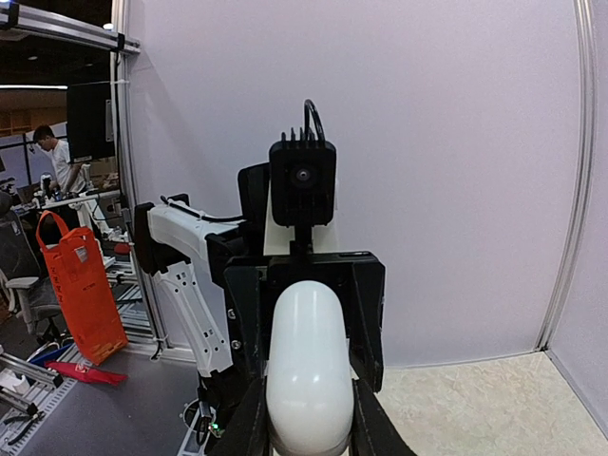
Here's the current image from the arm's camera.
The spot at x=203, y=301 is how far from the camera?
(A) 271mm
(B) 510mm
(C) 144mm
(B)
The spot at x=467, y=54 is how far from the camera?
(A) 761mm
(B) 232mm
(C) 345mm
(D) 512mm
(D)
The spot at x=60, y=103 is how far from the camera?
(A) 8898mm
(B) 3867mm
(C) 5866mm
(B)
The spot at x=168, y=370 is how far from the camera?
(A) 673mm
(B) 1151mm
(A)
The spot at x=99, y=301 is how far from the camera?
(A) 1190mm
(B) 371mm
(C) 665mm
(C)
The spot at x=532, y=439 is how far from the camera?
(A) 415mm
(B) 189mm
(A)
